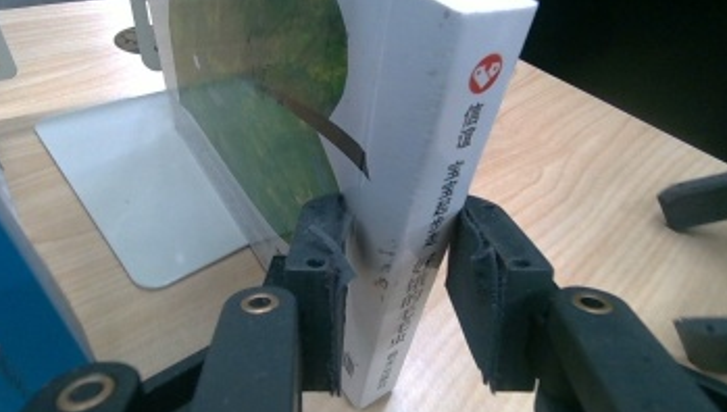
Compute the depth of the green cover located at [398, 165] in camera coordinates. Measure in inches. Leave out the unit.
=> 3.0
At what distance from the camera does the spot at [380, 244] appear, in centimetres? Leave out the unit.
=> 8.8
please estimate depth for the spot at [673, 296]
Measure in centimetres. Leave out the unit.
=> 21.2
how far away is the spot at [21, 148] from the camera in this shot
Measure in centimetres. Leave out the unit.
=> 21.2
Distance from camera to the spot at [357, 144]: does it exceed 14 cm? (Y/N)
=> N
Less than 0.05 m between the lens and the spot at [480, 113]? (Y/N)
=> N
